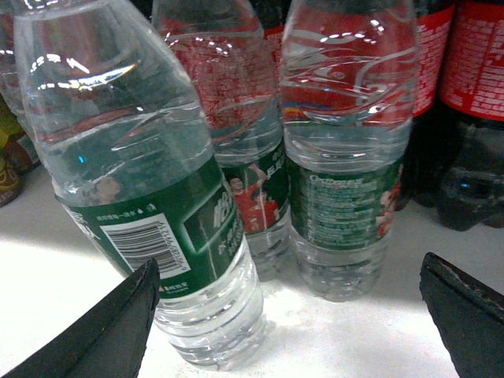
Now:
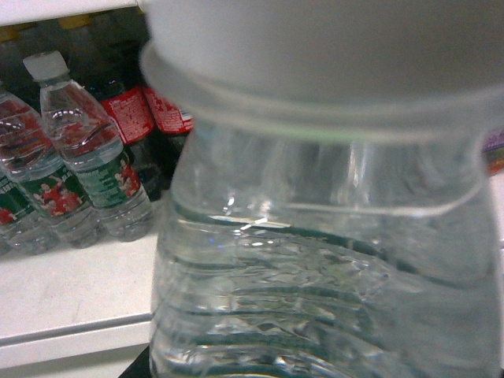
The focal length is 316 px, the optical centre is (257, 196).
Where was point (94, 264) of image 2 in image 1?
[268, 326]
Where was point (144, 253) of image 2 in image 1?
[365, 340]
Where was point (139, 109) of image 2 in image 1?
[438, 58]
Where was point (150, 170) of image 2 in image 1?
hidden
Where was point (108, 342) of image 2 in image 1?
out of view
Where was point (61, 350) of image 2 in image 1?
out of view
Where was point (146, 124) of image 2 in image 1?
[431, 92]
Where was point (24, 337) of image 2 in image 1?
out of view
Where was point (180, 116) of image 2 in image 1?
out of view
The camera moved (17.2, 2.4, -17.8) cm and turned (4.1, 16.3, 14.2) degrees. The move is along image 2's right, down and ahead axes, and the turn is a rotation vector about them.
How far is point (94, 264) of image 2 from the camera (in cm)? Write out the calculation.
Same point in image 1: (268, 326)
Lens distortion: small
Without the rotation = (268, 326) rotated by (-4.1, -16.3, -14.2) degrees = (213, 360)
Parallax in x = 213 - 94 = 119 px
Pixels from centre = 213 - 257 = -44 px
Depth = (focal length * move right - pixels from centre * move ahead) / parallax = (316 * 17.2 - (-44) * (-17.8)) / 119 = (5435.2 - 783.2) / 119 = 4652 / 119 = 39.1 cm
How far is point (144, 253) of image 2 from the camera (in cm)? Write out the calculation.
Same point in image 1: (365, 340)
Lens distortion: small
Without the rotation = (365, 340) rotated by (-4.1, -16.3, -14.2) degrees = (307, 338)
Parallax in x = 307 - 144 = 163 px
Pixels from centre = 307 - 257 = 50 px
Depth = (focal length * move right - pixels from centre * move ahead) / parallax = (316 * 17.2 - 50 * (-17.8)) / 163 = (5435.2 - (-890)) / 163 = 6325.2 / 163 = 38.8 cm
